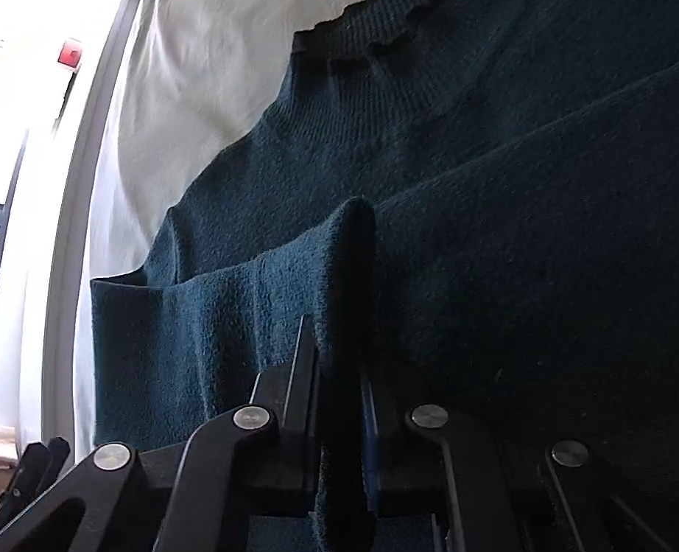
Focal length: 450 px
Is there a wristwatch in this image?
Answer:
No
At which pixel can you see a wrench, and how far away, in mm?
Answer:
This image doesn't seem to have a wrench in it.
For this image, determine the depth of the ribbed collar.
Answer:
Approximately 202 millimeters
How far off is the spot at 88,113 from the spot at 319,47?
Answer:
Approximately 1560 millimeters
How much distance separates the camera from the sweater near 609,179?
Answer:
Approximately 99 millimeters
